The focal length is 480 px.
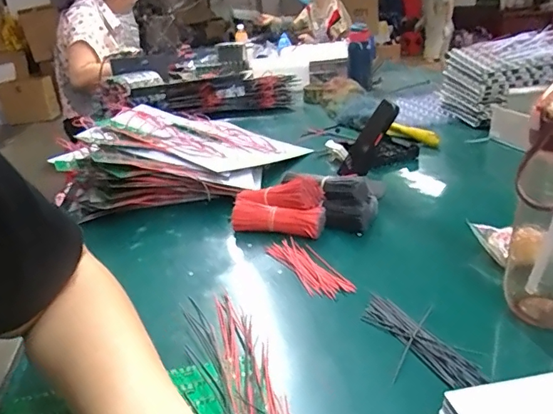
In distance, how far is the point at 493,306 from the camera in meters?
0.469

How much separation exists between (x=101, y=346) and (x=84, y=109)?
1.744m

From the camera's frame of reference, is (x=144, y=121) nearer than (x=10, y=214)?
No

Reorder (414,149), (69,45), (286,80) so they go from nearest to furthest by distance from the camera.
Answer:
(414,149) < (286,80) < (69,45)

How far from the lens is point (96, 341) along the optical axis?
1.025 ft

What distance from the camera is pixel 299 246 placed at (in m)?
0.580

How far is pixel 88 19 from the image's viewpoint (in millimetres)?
1864

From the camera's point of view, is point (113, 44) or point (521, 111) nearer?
point (521, 111)

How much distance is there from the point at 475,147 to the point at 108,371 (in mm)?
905

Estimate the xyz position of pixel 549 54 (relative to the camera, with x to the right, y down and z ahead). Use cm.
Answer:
(58.2, -32.6, 101.8)

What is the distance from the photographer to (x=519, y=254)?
50.9 cm

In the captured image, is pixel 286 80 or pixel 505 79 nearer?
pixel 505 79

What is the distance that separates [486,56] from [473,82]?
7.4 cm

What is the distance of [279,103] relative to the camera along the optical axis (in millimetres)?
1324

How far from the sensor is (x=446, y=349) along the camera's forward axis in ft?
1.314

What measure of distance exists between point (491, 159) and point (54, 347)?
0.882 m

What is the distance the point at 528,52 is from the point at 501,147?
253mm

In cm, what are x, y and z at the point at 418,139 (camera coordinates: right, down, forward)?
(28.5, -13.7, 96.2)

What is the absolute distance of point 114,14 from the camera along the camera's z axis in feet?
6.559

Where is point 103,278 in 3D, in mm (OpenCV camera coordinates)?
(-130, 54, 361)

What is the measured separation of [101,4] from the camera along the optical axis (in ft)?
6.422

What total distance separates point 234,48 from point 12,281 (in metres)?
2.012

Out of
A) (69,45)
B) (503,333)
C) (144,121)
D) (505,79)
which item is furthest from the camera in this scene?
(69,45)
